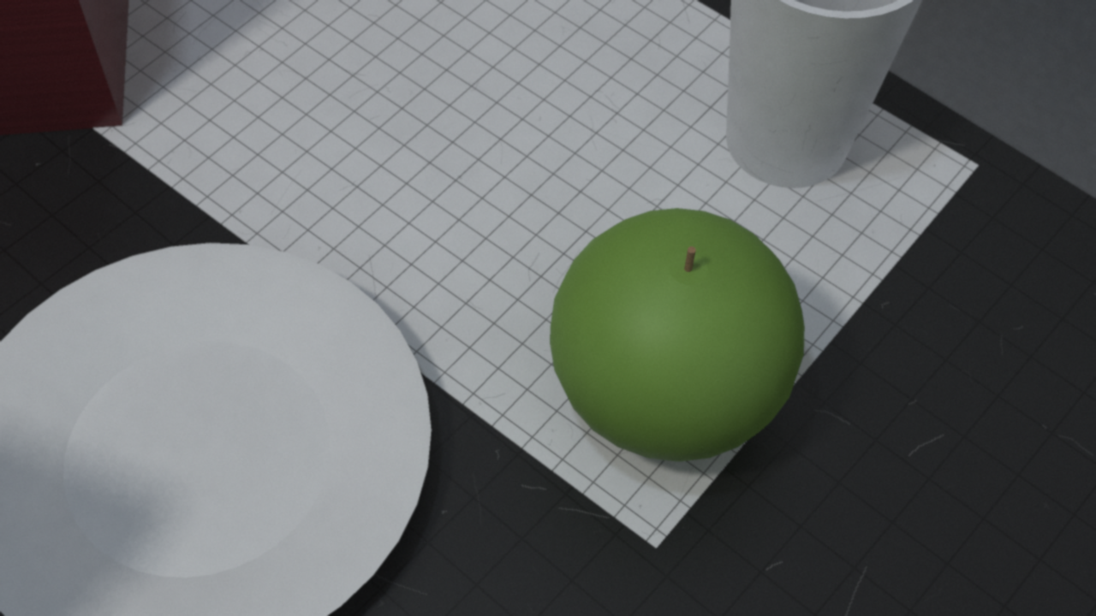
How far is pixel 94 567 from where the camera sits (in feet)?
1.53

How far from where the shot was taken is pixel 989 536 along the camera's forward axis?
1.599 feet

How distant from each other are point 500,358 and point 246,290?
0.09 metres

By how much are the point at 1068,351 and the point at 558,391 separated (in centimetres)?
18.6

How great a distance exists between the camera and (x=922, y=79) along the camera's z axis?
1569 millimetres

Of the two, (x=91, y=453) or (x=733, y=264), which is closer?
(x=733, y=264)

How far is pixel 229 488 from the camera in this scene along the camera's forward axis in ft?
1.59

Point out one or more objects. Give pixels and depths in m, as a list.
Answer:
- plate [205, 440]: 0.495 m

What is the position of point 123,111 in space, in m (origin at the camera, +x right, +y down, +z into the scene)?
(-0.169, -0.078, 0.578)

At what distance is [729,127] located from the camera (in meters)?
0.56

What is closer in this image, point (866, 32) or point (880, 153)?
point (866, 32)

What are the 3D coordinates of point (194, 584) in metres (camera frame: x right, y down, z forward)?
(-0.113, 0.089, 0.465)

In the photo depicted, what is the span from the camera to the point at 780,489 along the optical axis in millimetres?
495

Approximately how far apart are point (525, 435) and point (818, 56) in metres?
0.16

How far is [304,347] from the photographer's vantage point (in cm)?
51.2

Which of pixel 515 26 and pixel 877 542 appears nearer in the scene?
pixel 877 542

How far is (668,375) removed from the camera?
443 mm

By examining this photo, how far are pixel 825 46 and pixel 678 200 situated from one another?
9.7 centimetres
